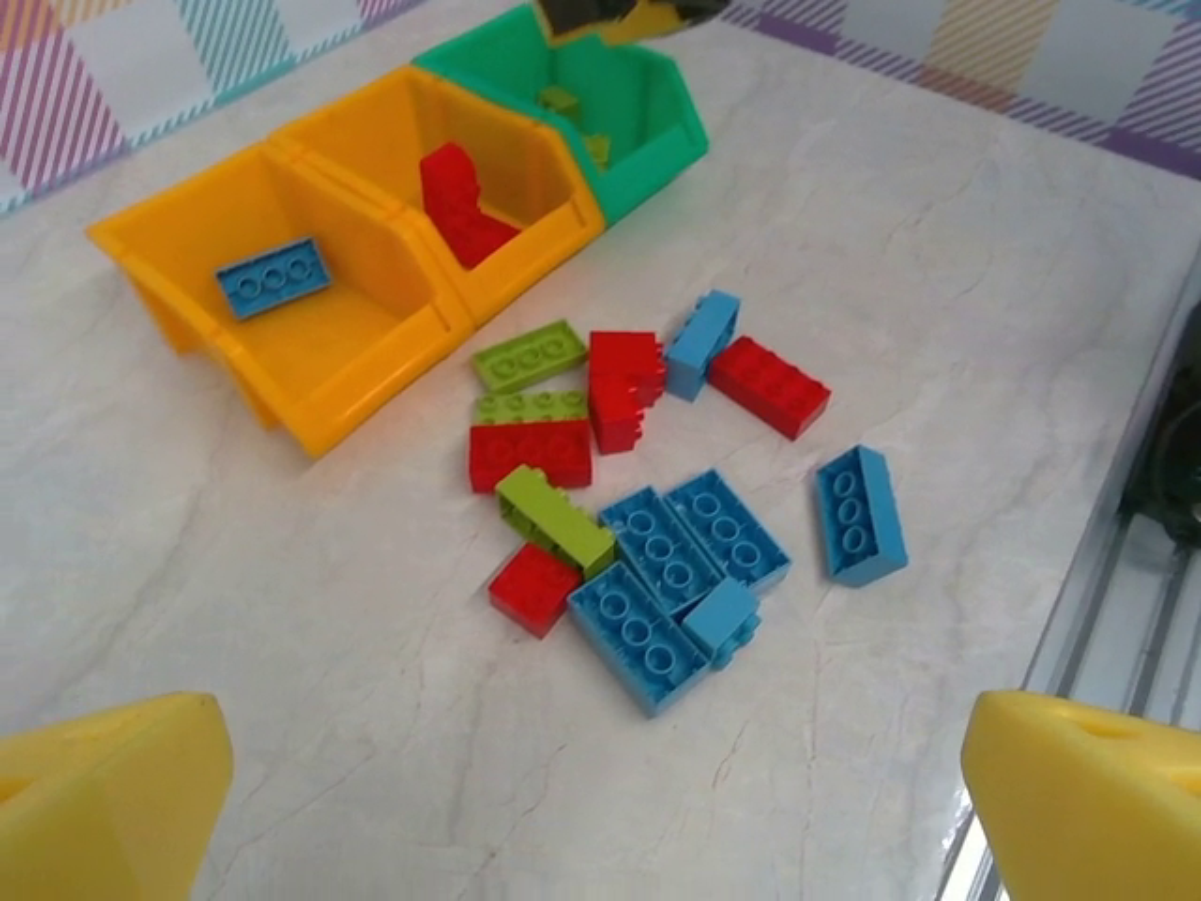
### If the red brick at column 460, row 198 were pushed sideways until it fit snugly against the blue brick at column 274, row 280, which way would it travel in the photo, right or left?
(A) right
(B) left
B

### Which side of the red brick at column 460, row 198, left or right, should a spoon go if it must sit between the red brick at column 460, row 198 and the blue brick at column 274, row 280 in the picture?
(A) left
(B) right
A

